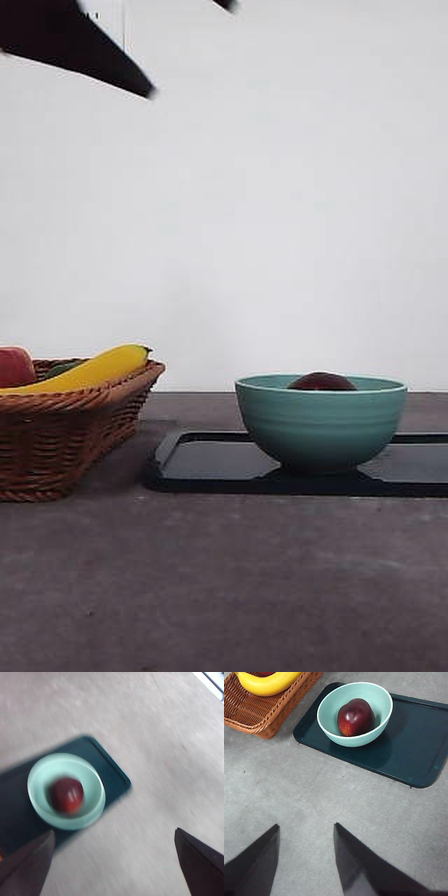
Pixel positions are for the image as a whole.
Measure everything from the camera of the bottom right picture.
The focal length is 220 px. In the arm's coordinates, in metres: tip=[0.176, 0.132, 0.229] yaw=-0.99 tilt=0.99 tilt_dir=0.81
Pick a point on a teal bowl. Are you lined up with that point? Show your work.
Teal bowl: at (375, 735)
Where the gripper would land if lowered vertically: (357, 884)
Error right in the picture ≈ 0.058 m
Error up in the picture ≈ 0.199 m
Picture right, in the arm's axes = (cos(yaw), sin(yaw)) = (cos(-0.99), sin(-0.99)) = (0.549, -0.836)
Picture up, in the arm's axes = (-sin(yaw), cos(yaw)) = (0.836, 0.549)
Move = error right × picture right + error up × picture up = 0.058 × (0.549, -0.836) + 0.199 × (0.836, 0.549) = (0.198, 0.061) m
New position = tip + move = (0.176, 0.132) + (0.198, 0.061) = (0.374, 0.193) m
Length of the move = √(0.198² + 0.061²) = 0.207 m
Lined up (within 0.02 m)? 0.207 ≥ 0.02, so no
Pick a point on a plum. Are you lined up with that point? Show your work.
Plum: at (355, 716)
Where the gripper would land if lowered vertically: (357, 884)
Error right in the picture ≈ 0.034 m
Error up in the picture ≈ 0.231 m
Picture right, in the arm's axes = (cos(yaw), sin(yaw)) = (cos(-0.99), sin(-0.99)) = (0.549, -0.836)
Picture up, in the arm's axes = (-sin(yaw), cos(yaw)) = (0.836, 0.549)
Move = error right × picture right + error up × picture up = 0.034 × (0.549, -0.836) + 0.231 × (0.836, 0.549) = (0.212, 0.098) m
New position = tip + move = (0.176, 0.132) + (0.212, 0.098) = (0.388, 0.230) m
Length of the move = √(0.212² + 0.098²) = 0.234 m
Lined up (within 0.02 m)? 0.234 ≥ 0.02, so no
